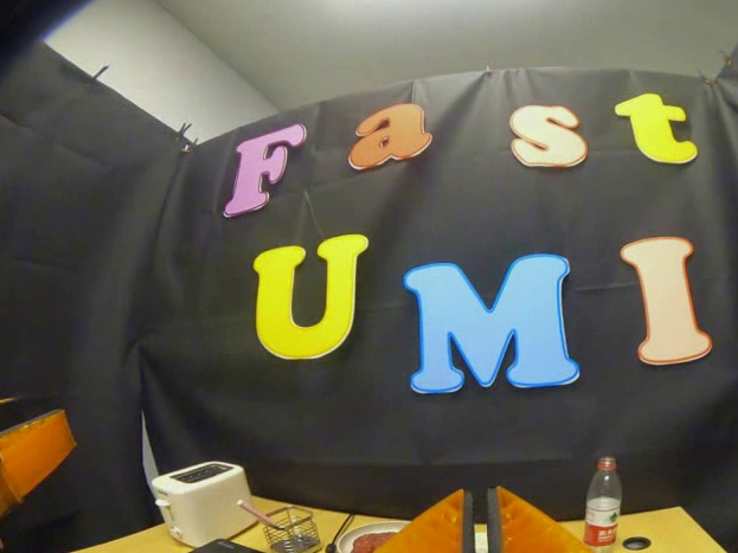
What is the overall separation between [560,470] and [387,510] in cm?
40.1

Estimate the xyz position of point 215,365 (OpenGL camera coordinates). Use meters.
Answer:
(-0.437, -0.252, -0.971)

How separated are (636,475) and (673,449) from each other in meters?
0.099

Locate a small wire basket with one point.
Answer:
(290, 529)

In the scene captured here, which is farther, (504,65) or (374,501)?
(504,65)

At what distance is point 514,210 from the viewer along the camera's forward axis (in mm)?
796

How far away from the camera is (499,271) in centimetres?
76.3

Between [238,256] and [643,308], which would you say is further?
[238,256]

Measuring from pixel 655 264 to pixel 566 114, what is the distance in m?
0.523

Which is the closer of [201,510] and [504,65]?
[201,510]

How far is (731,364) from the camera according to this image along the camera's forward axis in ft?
1.586

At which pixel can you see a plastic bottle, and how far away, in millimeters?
(603, 507), 407 millimeters

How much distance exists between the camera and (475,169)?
870mm

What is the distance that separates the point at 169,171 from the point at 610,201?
4.678 ft

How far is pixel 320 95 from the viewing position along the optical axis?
8.882 ft

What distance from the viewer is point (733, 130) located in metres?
0.585

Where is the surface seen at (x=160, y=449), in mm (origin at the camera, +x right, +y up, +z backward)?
(-654, -513, -894)

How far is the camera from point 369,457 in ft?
2.466

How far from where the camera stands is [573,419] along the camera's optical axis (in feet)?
1.991

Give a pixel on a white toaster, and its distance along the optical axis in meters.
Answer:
[201,500], 0.571 meters
